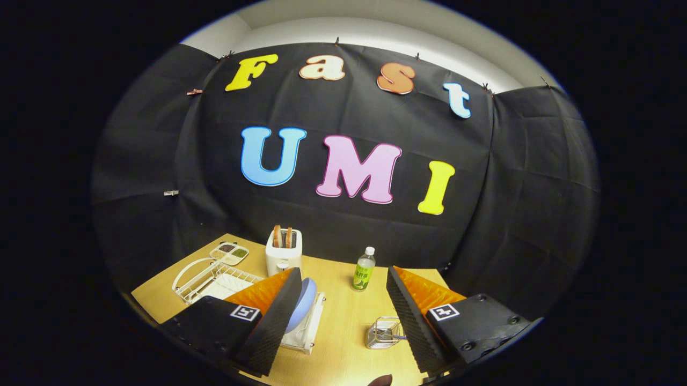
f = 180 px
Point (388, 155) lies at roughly 78.1 cm from the camera.
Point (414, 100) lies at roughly 73.1 cm from the camera.
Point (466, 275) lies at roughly 79.2 cm from the camera.
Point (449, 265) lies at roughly 94.1 cm from the camera.
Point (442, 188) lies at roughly 83.0 cm from the camera.
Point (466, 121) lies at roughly 76.1 cm from the camera.
